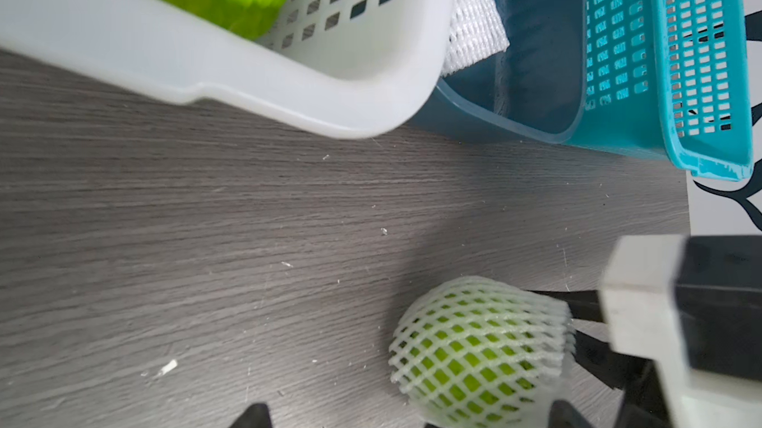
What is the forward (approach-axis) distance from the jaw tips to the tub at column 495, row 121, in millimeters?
around 130 mm
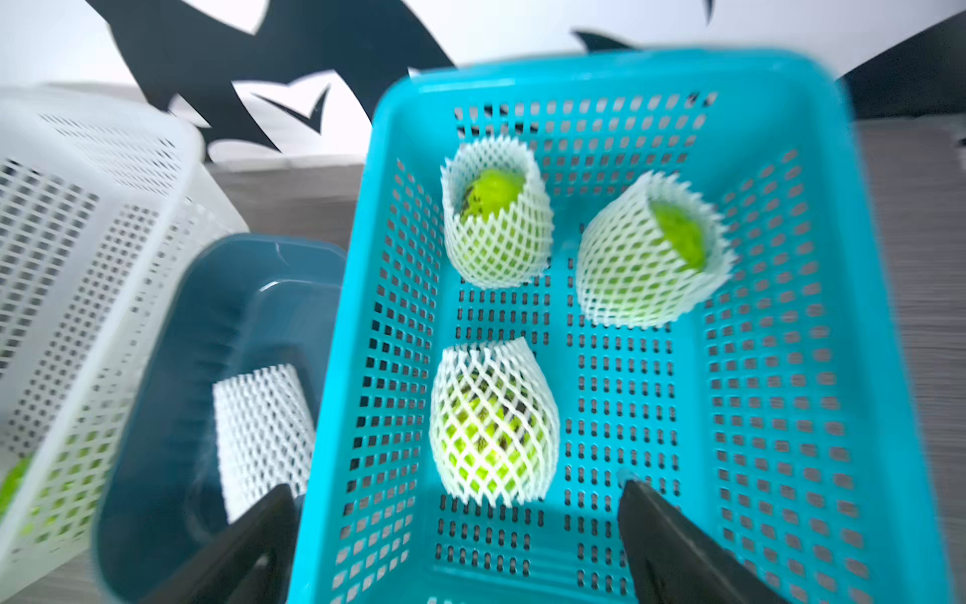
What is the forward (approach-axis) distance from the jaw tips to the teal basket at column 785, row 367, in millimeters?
around 89 mm
